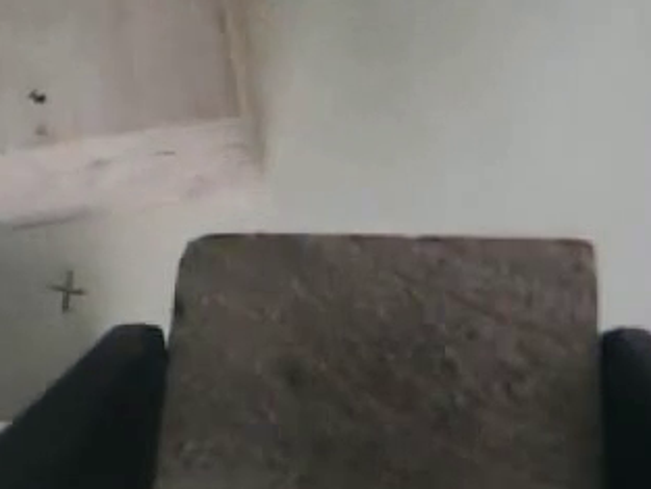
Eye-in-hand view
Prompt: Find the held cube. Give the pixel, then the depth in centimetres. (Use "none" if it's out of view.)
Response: (381, 440), 10.0 cm

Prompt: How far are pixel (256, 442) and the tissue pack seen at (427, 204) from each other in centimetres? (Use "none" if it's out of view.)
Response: none

